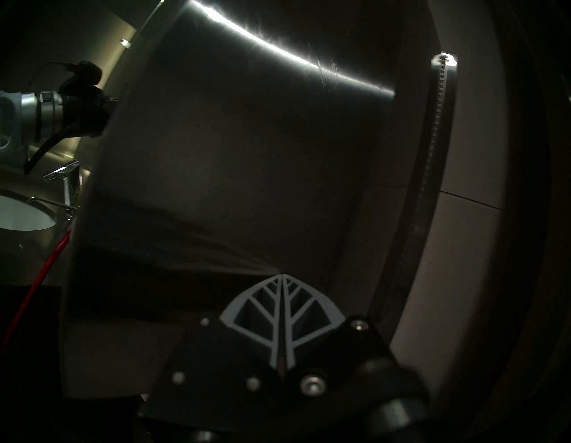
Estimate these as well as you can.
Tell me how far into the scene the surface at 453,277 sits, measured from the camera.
The camera is 0.335 m from the surface at 453,277.

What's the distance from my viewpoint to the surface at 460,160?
0.346 m, roughly.

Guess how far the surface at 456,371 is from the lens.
Somewhere near 0.306 m.

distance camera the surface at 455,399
It's about 0.299 m away.

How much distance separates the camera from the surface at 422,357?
It's about 0.331 m away.

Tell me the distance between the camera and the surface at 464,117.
It's 0.347 m away.

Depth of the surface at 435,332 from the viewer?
It's 0.333 m away.

